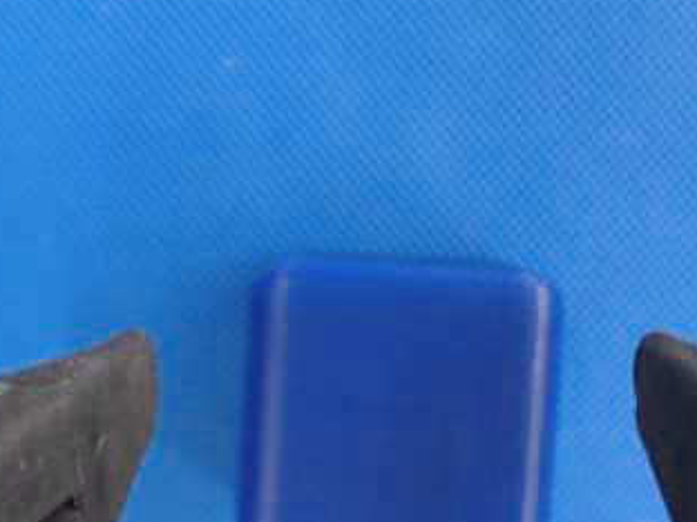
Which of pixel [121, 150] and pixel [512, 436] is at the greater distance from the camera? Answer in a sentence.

Of the pair pixel [121, 150] and pixel [512, 436], the one farther out is pixel [121, 150].

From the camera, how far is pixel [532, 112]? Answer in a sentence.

Relative to the camera, pixel [532, 112] sits at a depth of 213 mm.

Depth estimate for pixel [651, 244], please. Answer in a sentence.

Relative to the camera, pixel [651, 244] sits at a depth of 214 mm.

